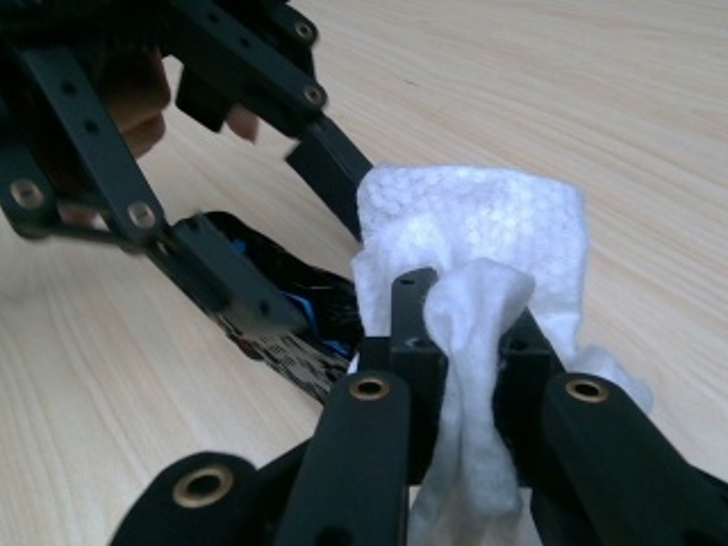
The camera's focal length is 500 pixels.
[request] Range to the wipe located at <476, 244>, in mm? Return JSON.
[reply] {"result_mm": 91}
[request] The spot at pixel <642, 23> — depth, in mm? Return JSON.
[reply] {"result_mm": 351}
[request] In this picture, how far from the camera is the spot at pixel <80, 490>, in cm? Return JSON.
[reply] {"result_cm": 19.6}
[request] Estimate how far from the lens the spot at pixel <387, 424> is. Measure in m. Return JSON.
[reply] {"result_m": 0.061}
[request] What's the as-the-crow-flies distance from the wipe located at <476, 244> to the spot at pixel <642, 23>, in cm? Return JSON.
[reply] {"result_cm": 36.7}
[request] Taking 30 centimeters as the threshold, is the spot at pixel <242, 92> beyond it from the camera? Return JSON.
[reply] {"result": false}
